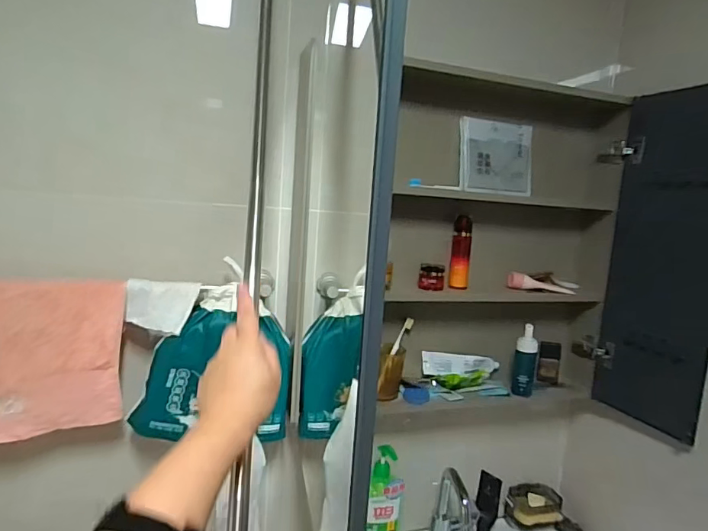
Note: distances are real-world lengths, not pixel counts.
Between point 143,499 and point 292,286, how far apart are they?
66.7cm

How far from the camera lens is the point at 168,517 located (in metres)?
0.333

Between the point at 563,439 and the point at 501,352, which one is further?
the point at 563,439

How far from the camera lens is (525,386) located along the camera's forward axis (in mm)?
1063

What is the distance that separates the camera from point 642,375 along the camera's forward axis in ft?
3.253

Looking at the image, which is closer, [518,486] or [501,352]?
[501,352]

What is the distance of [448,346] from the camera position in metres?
1.100

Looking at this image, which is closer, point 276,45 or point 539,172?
point 276,45

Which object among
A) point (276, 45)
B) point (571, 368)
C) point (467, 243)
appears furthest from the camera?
point (571, 368)

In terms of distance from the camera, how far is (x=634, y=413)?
1.023 meters

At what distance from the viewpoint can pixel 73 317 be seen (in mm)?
828

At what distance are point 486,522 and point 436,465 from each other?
0.588ft

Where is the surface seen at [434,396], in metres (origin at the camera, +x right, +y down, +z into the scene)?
(0.177, 0.285, 1.032)

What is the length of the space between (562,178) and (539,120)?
6.63 inches

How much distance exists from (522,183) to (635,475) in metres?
0.718

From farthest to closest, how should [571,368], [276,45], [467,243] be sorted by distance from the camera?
[571,368] → [467,243] → [276,45]

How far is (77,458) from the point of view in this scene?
101.0 centimetres

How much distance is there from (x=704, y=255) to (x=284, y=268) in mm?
821

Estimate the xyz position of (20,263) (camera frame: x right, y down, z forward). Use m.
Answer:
(-0.734, -0.004, 1.094)

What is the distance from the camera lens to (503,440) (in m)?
1.176

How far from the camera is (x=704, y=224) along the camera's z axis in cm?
88.0

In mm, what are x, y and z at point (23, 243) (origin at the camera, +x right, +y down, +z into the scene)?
(-729, -48, 1096)

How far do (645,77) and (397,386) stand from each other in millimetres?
896
